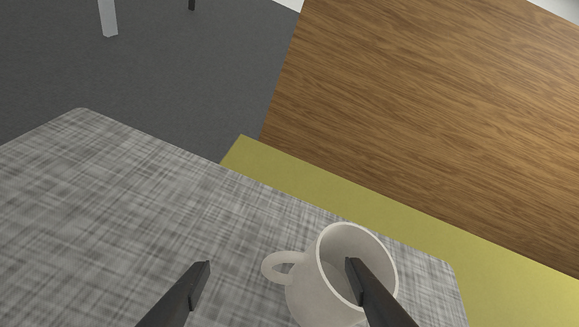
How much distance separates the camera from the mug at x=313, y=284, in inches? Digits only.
8.1

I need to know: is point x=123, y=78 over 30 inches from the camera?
yes

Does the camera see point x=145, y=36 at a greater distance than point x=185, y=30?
no

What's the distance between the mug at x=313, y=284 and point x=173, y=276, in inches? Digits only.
5.2

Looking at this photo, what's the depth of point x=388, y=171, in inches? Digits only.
30.0

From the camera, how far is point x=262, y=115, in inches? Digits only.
65.0

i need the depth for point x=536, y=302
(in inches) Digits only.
14.6

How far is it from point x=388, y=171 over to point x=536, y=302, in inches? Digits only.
17.2

